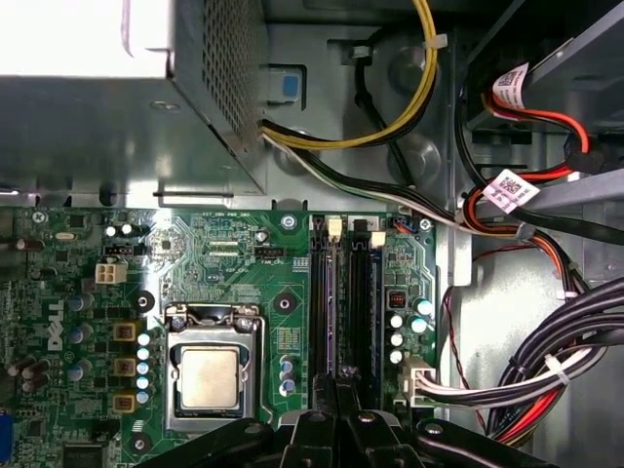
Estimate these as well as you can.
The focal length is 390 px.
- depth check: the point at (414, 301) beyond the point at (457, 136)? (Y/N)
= Y
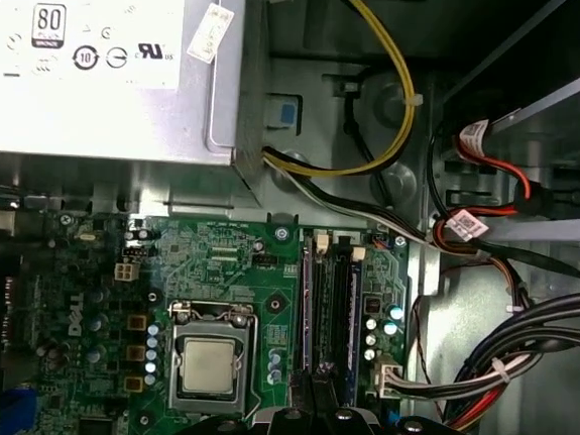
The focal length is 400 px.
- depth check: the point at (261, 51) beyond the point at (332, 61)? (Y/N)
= N
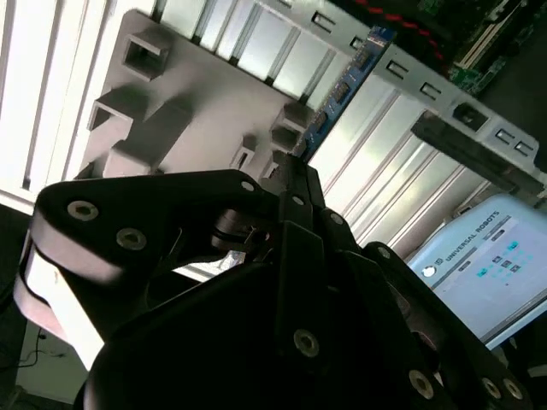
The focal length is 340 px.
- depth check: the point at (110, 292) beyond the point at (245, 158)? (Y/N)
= N
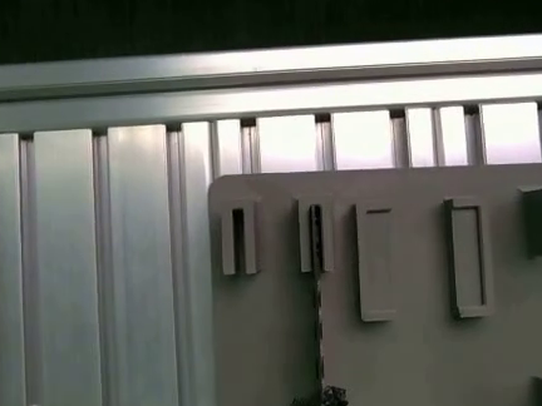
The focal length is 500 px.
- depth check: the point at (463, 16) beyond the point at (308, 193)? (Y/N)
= Y
